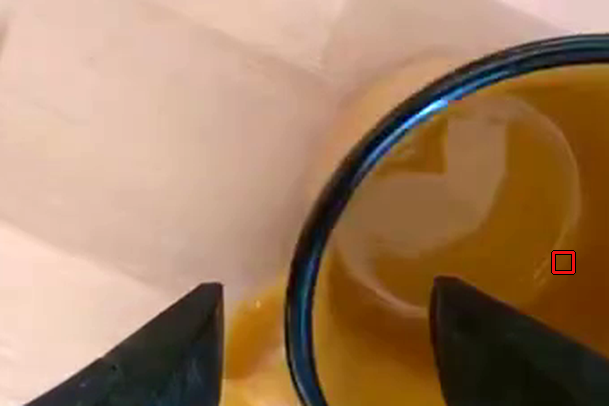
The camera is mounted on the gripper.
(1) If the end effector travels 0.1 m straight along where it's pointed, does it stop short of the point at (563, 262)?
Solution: Nope
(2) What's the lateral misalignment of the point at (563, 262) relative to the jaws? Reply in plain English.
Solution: It comes to 0.084 m right.
